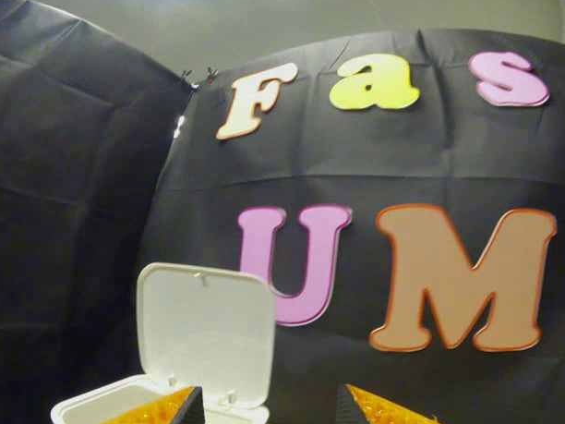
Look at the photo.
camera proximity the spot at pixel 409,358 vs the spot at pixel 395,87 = spot at pixel 409,358
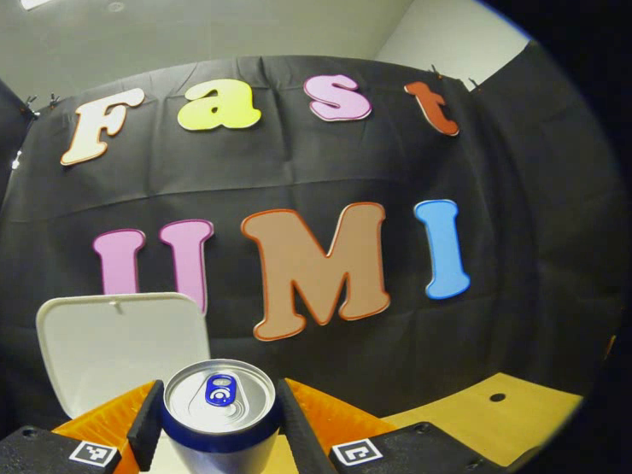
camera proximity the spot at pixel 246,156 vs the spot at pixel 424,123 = spot at pixel 246,156
